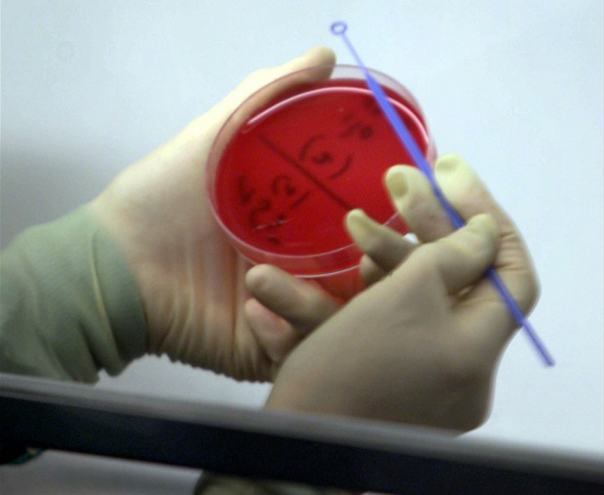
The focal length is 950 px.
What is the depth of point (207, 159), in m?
0.394
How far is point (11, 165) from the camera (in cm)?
45.7
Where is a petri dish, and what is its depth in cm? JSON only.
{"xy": [310, 171], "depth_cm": 37.9}
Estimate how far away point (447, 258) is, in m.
0.329
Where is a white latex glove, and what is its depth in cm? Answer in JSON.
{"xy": [195, 249], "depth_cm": 40.5}
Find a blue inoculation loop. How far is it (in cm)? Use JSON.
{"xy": [438, 192], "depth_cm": 34.5}
